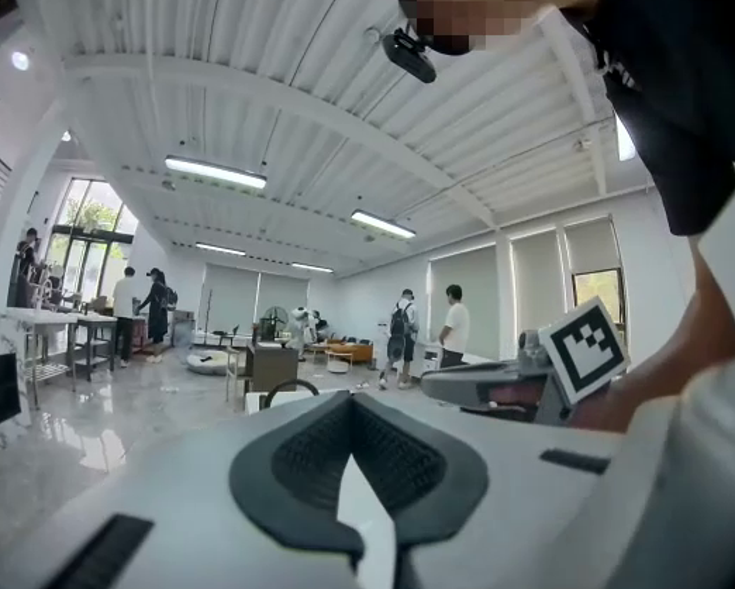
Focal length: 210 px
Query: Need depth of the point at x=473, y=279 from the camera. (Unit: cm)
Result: about 383.3 centimeters
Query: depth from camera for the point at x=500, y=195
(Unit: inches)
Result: about 104.8 inches
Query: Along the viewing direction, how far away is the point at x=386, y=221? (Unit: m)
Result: about 3.081 meters
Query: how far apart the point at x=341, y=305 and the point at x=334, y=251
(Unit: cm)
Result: about 169.7 centimeters
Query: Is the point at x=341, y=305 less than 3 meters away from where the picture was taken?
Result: no
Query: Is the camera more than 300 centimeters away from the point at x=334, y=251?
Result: yes
